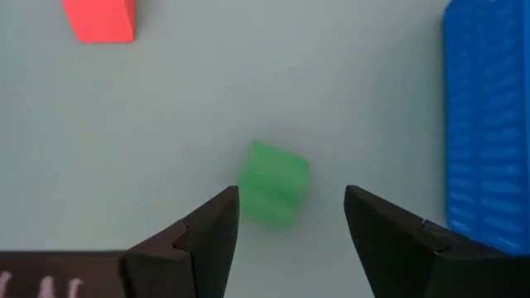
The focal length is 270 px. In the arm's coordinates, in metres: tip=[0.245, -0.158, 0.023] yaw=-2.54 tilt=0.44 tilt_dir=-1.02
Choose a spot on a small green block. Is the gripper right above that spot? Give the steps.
Small green block: at (273, 184)
Going straight down, the gripper lands at: (284, 190)
Gap right in the picture ≈ -0.006 m
Gap up in the picture ≈ 0.003 m
Picture right, in the arm's axes = (cos(yaw), sin(yaw)) = (cos(-2.54), sin(-2.54)) = (-0.824, -0.566)
Picture up, in the arm's axes = (-sin(yaw), cos(yaw)) = (0.566, -0.824)
Move = gap right × picture right + gap up × picture up = -0.006 × (-0.824, -0.566) + 0.003 × (0.566, -0.824) = (0.007, 0.001) m
Target = tip + move = (0.245, -0.158) + (0.007, 0.001) = (0.252, -0.157) m
Distance to move = √(0.007² + 0.001²) = 0.007 m
Lined up (within 0.02 m)? 0.007 < 0.02, so yes
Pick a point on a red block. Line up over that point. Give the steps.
Red block: at (98, 19)
Going straight down, the gripper lands at: (284, 190)
Gap right in the picture ≈ -0.096 m
Gap up in the picture ≈ 0.088 m
Picture right, in the arm's axes = (cos(yaw), sin(yaw)) = (cos(-2.54), sin(-2.54)) = (-0.824, -0.566)
Picture up, in the arm's axes = (-sin(yaw), cos(yaw)) = (0.566, -0.824)
Move = gap right × picture right + gap up × picture up = -0.096 × (-0.824, -0.566) + 0.088 × (0.566, -0.824) = (0.129, -0.018) m
Target = tip + move = (0.245, -0.158) + (0.129, -0.018) = (0.374, -0.176) m
Distance to move = √(0.129² + (-0.018)²) = 0.130 m
Already lined up (within 0.02 m)? 0.130 ≥ 0.02, so no
